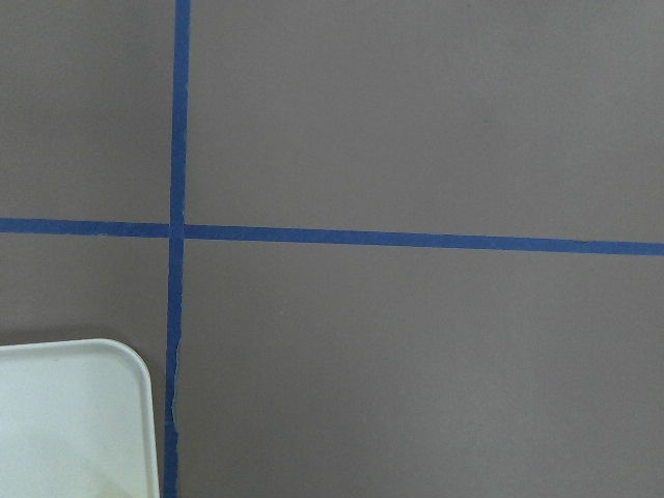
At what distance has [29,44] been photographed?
0.323 metres

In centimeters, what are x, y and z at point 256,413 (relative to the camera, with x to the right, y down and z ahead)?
(-5.5, 11.8, 35.2)

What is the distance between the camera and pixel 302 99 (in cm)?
34.6

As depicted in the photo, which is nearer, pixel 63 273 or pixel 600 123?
pixel 63 273

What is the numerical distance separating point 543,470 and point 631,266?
0.578 ft

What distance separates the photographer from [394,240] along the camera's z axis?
1.175 ft

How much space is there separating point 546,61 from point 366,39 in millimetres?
139

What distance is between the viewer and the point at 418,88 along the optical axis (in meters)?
0.355

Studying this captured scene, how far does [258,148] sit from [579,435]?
0.334m

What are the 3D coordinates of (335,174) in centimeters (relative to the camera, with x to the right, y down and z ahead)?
(0.2, -5.6, 35.1)

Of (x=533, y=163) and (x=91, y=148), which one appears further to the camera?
(x=533, y=163)

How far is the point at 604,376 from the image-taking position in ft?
1.256

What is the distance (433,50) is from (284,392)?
0.274 m

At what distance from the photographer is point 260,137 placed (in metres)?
0.343

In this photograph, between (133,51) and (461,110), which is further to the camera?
(461,110)

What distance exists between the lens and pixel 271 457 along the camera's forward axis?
354 mm

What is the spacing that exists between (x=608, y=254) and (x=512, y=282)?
8.3 cm

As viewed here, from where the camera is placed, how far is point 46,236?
12.98 inches

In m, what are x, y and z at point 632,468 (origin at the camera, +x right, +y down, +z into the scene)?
(0.243, 0.176, 0.390)

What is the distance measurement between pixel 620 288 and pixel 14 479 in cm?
47.0

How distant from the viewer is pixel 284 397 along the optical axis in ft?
1.161
